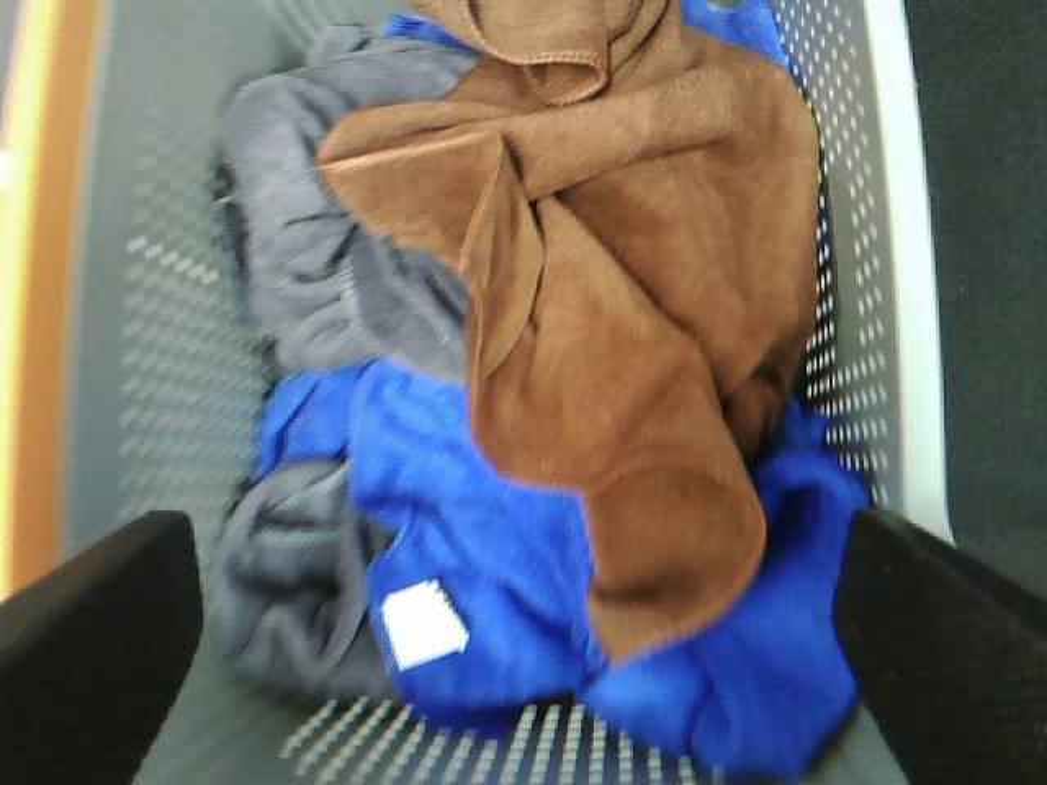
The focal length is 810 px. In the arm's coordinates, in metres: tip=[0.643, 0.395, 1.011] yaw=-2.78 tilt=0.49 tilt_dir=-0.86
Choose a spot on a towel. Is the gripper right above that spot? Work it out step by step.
Towel: at (638, 327)
Going straight down, the gripper lands at: (596, 490)
Gap right in the picture ≈ 0.015 m
Gap up in the picture ≈ 0.060 m
Picture right, in the arm's axes = (cos(yaw), sin(yaw)) = (cos(-2.78), sin(-2.78)) = (-0.935, -0.354)
Picture up, in the arm's axes = (-sin(yaw), cos(yaw)) = (0.354, -0.935)
Move = gap right × picture right + gap up × picture up = 0.015 × (-0.935, -0.354) + 0.060 × (0.354, -0.935) = (0.007, -0.061) m
Target = tip + move = (0.643, 0.395) + (0.007, -0.061) = (0.650, 0.334) m
Distance to move = √(0.007² + (-0.061)²) = 0.061 m
Lined up (within 0.02 m)? 0.061 ≥ 0.02, so no
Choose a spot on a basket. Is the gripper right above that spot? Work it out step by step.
Basket: at (898, 327)
Going straight down, the gripper lands at: (596, 490)
Gap right in the picture ≈ 0.089 m
Gap up in the picture ≈ 0.052 m
Picture right, in the arm's axes = (cos(yaw), sin(yaw)) = (cos(-2.78), sin(-2.78)) = (-0.935, -0.354)
Picture up, in the arm's axes = (-sin(yaw), cos(yaw)) = (0.354, -0.935)
Move = gap right × picture right + gap up × picture up = 0.089 × (-0.935, -0.354) + 0.052 × (0.354, -0.935) = (-0.065, -0.080) m
Target = tip + move = (0.643, 0.395) + (-0.065, -0.080) = (0.578, 0.315) m
Distance to move = √((-0.065)² + (-0.080)²) = 0.103 m
Lined up (within 0.02 m)? 0.103 ≥ 0.02, so no
